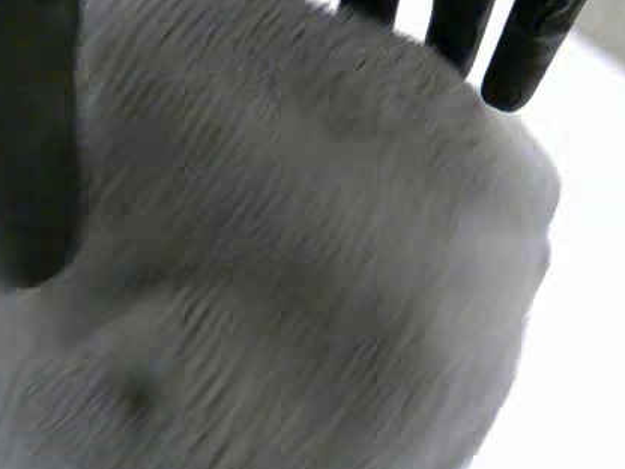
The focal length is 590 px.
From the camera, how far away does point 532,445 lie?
346 mm

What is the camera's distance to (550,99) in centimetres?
56.3

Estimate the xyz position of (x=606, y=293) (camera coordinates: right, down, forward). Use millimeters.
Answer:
(206, 42, 428)

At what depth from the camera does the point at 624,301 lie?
42.9 centimetres

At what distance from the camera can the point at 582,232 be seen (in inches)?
18.09

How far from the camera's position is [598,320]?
0.41 m

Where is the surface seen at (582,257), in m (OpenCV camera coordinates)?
(0.196, 0.017, 0.443)

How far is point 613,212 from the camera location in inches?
19.06

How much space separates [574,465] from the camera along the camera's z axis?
0.34 m

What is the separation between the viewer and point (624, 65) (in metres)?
0.68

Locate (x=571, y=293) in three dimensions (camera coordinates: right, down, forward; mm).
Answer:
(178, 41, 419)

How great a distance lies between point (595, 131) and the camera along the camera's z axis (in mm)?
550
